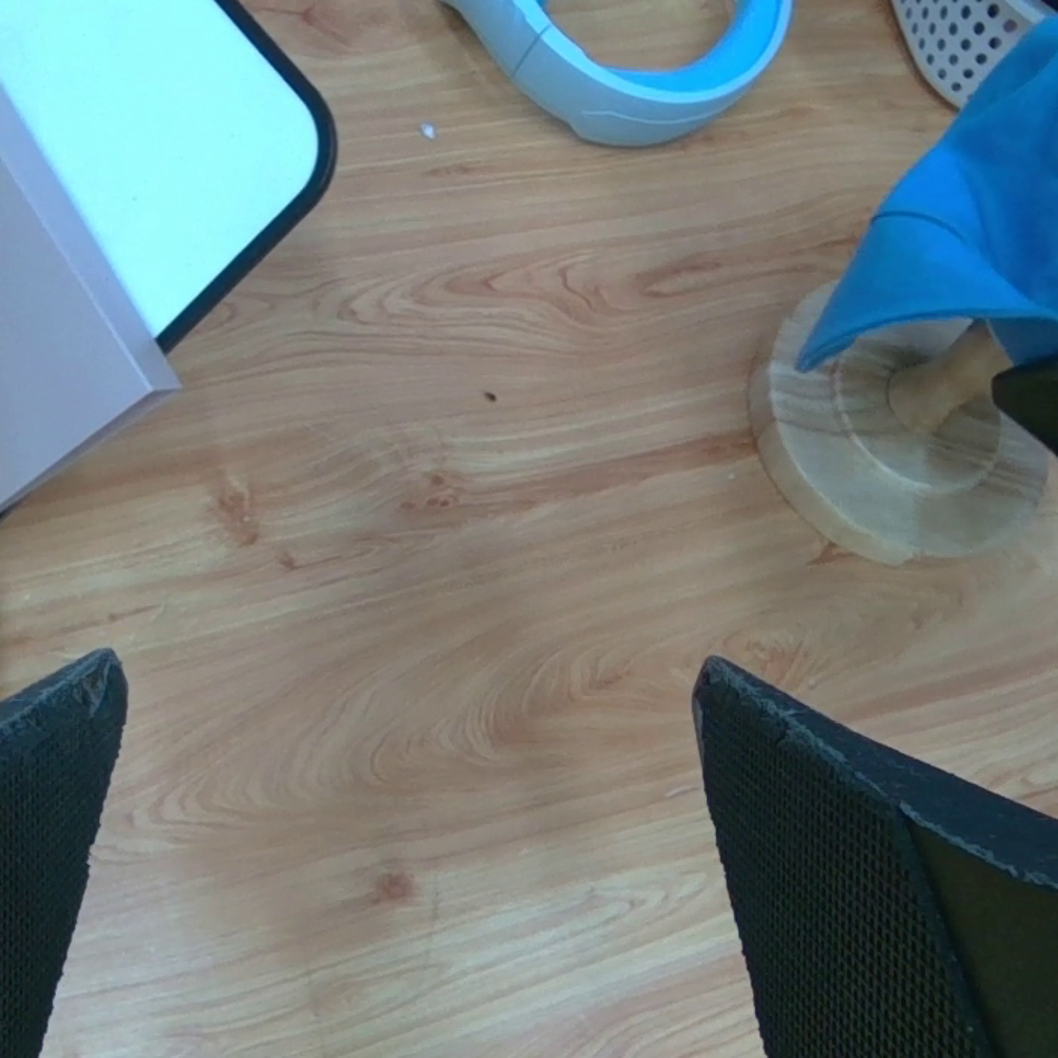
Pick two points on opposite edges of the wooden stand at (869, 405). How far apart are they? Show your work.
Real span ≈ 14.8 cm
Edge pixels: (802, 299), (965, 556)
Span in pixels = sqrt((965 - 802)^2 + (556 - 299)^2) = 304 px
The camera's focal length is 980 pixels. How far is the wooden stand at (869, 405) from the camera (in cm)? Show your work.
Distance = focal length * real span / span in pixels = 980 * 14.8 / 304 = 47.7 cm
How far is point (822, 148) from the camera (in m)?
0.553
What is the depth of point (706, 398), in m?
0.489
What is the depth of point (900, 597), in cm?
47.4
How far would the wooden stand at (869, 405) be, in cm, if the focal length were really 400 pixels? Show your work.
Distance = focal length * real span / span in pixels = 400 * 14.8 / 304 = 19.5 cm
